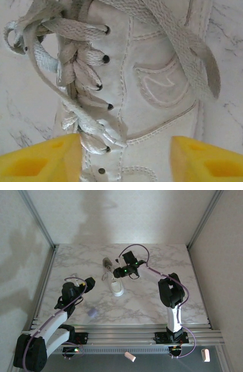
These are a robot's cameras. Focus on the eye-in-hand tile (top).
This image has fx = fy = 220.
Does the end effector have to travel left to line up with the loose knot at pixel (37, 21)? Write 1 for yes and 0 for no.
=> 1
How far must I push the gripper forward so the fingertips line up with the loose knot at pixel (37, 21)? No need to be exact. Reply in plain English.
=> The approach depth from the fingertips to the loose knot at pixel (37, 21) is about 2cm.
